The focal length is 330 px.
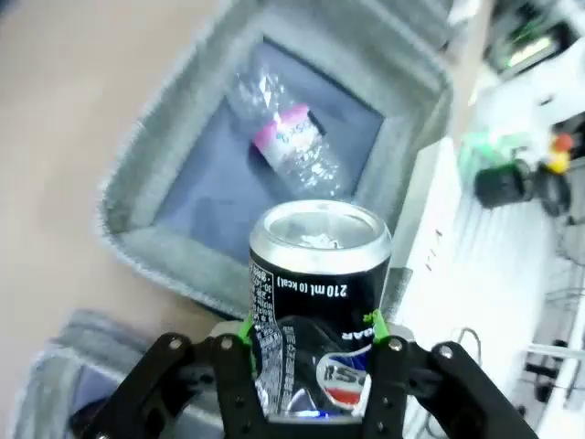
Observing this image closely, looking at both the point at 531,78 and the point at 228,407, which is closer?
the point at 228,407

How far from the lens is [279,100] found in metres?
0.28

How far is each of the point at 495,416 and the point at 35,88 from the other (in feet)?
1.38

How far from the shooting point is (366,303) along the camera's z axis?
11.1 centimetres

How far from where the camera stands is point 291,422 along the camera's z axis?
0.08 m

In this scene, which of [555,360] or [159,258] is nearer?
[159,258]

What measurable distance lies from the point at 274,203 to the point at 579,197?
0.95 m

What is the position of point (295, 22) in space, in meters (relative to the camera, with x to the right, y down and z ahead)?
(0.003, -0.210, 0.301)

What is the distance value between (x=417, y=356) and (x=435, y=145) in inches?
9.20

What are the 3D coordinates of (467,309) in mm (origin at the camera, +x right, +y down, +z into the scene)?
(322, 157, 542)

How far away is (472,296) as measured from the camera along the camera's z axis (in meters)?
0.55

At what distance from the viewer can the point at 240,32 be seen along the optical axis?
0.28 meters

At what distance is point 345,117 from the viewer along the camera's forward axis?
1.120 ft

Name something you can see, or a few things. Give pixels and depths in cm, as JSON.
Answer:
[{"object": "can", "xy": [315, 264], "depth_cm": 10.4}]

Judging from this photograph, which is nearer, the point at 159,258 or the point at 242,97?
the point at 159,258

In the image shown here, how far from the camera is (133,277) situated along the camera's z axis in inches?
10.66

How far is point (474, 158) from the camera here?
58.0 cm

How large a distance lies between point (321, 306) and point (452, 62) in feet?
1.50
